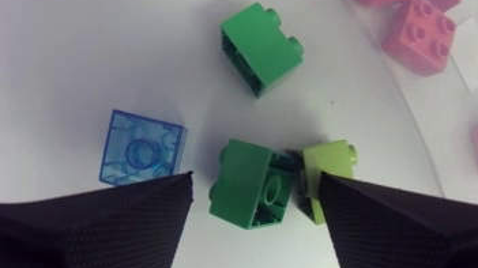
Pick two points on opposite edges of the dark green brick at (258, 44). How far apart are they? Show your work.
True span ~ 3.2 cm
Endpoints: (234, 14), (283, 76)
Apparent span = sqrt((283 - 234)**2 + (76 - 14)**2) = 79 px
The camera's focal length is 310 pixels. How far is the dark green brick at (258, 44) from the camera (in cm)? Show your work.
Depth = focal length * true span / apparent span = 310 * 3.2 / 79 = 12.6 cm
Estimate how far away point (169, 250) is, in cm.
9.6
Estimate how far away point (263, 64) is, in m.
0.120
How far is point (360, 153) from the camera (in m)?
0.151
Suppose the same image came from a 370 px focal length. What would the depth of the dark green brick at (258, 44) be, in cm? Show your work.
Depth = focal length * true span / apparent span = 370 * 3.2 / 79 = 15.0 cm
